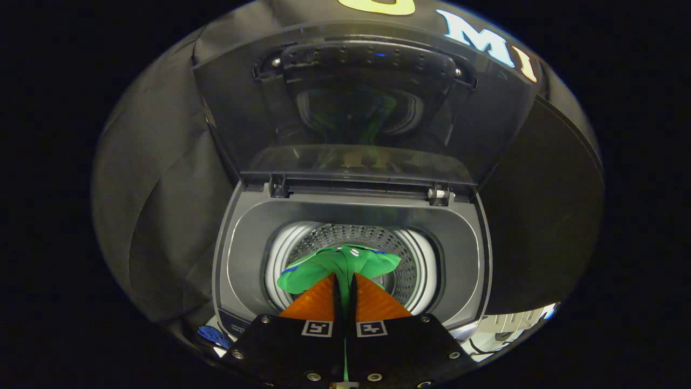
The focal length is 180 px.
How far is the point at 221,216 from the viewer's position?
54.7cm

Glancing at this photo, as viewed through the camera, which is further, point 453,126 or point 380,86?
point 453,126

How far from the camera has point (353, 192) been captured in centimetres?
23.8

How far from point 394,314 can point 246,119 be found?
23.6 cm

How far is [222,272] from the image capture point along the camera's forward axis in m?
0.169

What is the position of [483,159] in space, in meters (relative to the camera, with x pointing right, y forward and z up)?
(0.168, 0.169, 0.061)

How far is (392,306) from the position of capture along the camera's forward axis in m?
0.087

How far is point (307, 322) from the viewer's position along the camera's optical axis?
0.216 feet

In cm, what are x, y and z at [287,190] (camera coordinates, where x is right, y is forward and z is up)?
(-8.9, 24.0, 1.8)

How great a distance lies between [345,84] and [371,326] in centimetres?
19.3

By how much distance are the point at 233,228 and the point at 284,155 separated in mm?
133

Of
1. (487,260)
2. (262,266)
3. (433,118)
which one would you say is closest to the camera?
(433,118)

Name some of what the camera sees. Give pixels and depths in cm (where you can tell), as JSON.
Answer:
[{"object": "grey top-loading washing machine", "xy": [243, 254], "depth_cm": 20.3}, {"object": "green garment", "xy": [345, 265]}]

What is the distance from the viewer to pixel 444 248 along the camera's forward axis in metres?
0.231

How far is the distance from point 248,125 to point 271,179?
95 millimetres

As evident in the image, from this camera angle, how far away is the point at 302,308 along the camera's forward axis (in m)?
0.085

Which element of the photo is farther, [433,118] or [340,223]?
[340,223]

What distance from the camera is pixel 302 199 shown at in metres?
0.233
